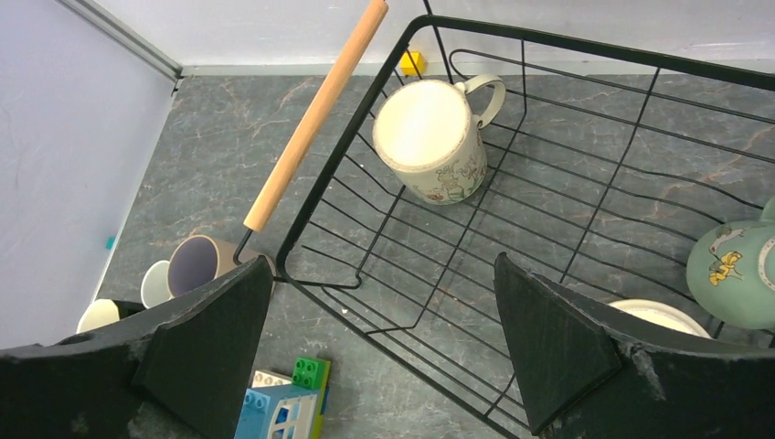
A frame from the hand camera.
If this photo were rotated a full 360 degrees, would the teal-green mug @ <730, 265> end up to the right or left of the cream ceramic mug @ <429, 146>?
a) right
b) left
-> a) right
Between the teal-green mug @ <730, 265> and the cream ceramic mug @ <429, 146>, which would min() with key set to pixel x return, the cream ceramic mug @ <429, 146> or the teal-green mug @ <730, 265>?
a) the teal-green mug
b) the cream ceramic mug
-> b) the cream ceramic mug
